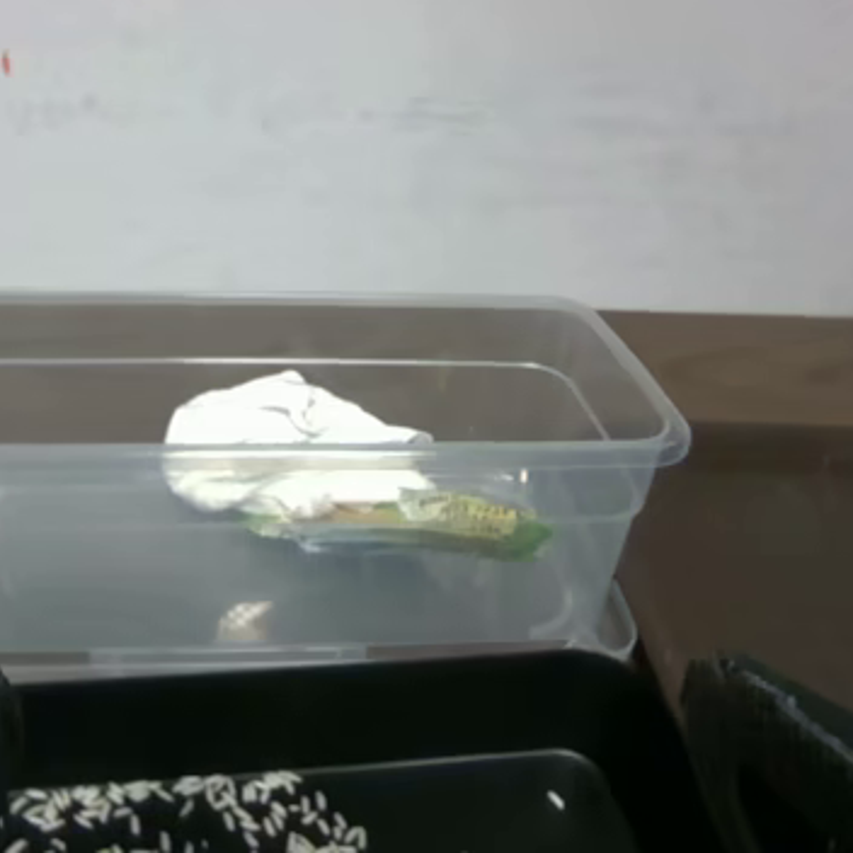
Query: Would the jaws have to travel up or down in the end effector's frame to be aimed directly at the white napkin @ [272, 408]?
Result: down
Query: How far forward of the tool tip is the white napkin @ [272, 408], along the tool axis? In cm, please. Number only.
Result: 25.4
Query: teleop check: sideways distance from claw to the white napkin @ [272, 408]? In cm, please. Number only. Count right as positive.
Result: -3.3
